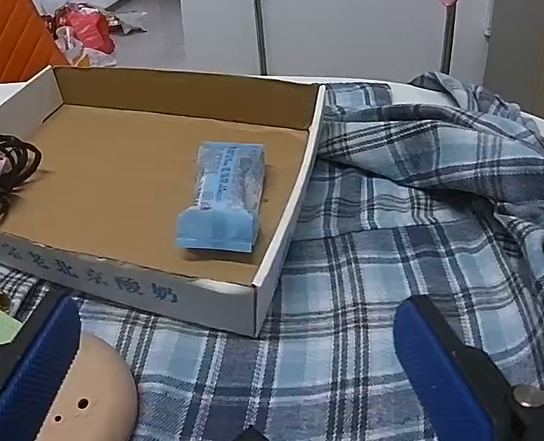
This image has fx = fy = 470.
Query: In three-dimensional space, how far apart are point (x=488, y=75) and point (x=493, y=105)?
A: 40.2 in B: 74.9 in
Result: A
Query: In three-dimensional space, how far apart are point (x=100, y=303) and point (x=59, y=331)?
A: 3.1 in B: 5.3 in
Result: B
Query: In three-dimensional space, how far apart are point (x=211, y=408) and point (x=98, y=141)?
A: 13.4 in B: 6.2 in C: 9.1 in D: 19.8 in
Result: C
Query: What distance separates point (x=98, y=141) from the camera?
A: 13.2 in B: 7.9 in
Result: A
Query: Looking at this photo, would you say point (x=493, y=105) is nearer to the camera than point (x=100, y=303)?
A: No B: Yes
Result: A
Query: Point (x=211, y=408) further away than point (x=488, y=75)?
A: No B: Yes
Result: A
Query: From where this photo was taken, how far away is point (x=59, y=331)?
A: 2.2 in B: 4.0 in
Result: B
